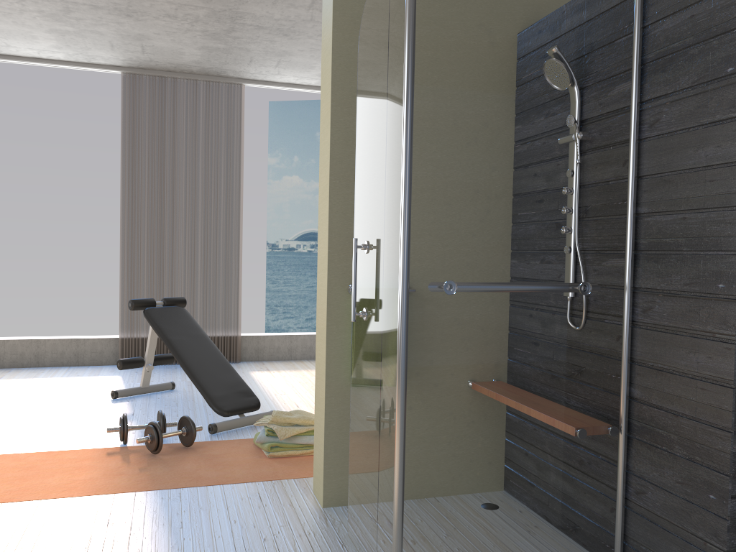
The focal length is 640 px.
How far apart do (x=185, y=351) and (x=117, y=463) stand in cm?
111

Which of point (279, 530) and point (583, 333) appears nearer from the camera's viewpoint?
point (583, 333)

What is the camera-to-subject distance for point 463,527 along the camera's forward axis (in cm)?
203

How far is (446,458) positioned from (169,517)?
1312 millimetres

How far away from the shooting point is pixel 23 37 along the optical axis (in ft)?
16.6

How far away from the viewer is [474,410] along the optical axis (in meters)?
2.02

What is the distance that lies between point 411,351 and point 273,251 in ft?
117

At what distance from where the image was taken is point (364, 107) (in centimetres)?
233

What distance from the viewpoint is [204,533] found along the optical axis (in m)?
2.50

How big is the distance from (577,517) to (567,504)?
62 mm

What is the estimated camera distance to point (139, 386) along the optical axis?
5134mm

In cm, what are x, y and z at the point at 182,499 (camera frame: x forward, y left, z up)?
(284, 82, -99)

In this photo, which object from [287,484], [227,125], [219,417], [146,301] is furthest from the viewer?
[227,125]

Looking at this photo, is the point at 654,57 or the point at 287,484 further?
the point at 287,484

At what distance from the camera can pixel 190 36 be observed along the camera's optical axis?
4950 millimetres

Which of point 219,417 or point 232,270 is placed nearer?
point 219,417

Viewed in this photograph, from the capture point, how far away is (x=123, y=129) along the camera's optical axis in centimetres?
590

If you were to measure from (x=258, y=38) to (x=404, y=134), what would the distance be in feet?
11.5

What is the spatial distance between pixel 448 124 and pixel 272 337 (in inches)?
188

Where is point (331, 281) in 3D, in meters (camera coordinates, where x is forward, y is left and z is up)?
(2.74, 0.16, -0.02)

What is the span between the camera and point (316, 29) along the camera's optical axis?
475 cm

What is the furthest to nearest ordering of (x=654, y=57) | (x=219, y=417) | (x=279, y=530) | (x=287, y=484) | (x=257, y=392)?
(x=257, y=392), (x=219, y=417), (x=287, y=484), (x=279, y=530), (x=654, y=57)

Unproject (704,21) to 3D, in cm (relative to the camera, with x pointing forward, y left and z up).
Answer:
(191, -101, 76)
